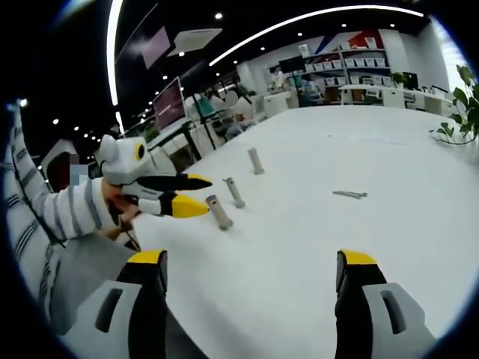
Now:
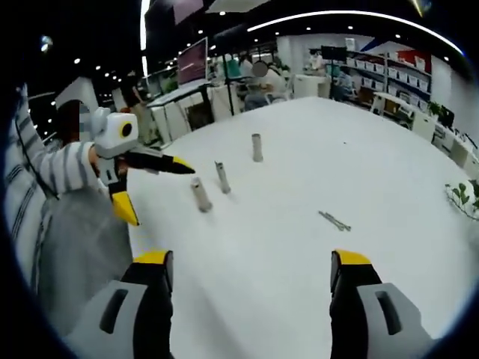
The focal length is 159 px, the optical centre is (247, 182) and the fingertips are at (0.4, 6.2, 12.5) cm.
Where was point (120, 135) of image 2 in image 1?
[136, 158]
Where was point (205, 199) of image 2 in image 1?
[224, 216]
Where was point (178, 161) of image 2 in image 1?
[193, 176]
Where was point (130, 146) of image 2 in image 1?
[144, 170]
